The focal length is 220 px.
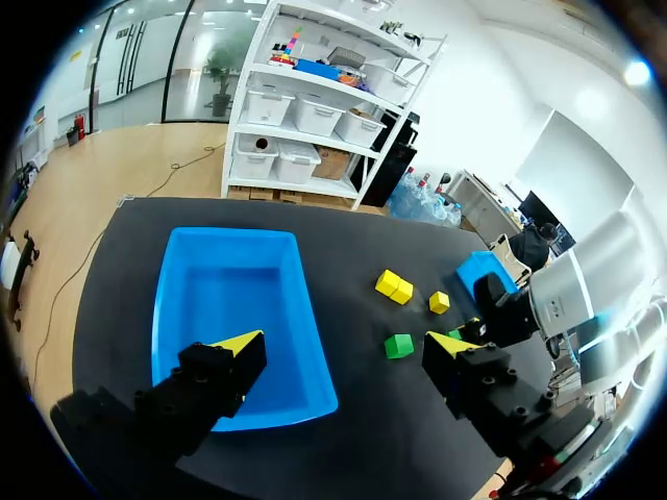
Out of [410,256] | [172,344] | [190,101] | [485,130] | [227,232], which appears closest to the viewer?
[172,344]

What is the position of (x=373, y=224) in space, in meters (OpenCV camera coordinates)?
(0.072, -0.073, 0.524)

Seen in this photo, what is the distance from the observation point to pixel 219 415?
0.169 ft

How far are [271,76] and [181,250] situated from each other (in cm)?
165.2

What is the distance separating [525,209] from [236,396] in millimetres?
2977

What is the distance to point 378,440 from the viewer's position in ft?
0.675

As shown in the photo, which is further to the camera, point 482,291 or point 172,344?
point 482,291

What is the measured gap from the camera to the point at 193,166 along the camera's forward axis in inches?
54.50

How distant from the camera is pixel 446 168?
2.318 m

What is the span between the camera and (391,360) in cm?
29.9

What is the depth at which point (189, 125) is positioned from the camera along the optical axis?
1773mm

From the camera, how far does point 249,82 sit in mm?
1116

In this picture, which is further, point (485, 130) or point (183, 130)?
point (485, 130)

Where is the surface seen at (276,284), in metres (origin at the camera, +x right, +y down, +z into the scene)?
(-0.098, 0.044, 0.309)

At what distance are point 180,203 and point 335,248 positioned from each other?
317mm

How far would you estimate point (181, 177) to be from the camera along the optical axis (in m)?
1.258

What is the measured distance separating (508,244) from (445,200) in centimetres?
83.1

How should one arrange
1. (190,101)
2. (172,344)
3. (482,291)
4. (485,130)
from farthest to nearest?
1. (485,130)
2. (190,101)
3. (482,291)
4. (172,344)

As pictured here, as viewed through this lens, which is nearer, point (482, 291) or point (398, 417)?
point (398, 417)

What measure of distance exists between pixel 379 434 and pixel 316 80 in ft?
4.880

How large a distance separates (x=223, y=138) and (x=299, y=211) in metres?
2.146

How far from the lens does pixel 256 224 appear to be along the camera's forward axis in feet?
1.223

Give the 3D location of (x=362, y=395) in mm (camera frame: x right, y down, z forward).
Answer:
(24, 186, 247)
